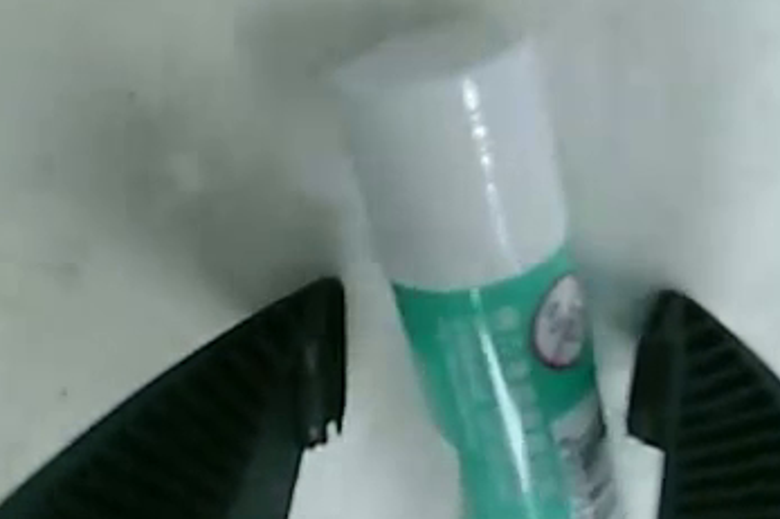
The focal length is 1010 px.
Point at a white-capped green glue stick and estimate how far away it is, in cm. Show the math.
Location: (473, 225)
Edge pixels: (423, 384), (594, 347)
Size in the image = sqrt((594 - 423)^2 + (384 - 347)^2) = 175 px
Real size: about 2.0 cm
Depth = focal length * real size / size in the image = 1010 * 2.0 / 175 = 11.5 cm
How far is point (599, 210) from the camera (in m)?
0.131
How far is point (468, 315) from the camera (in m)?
0.108
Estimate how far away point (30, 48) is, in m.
0.118
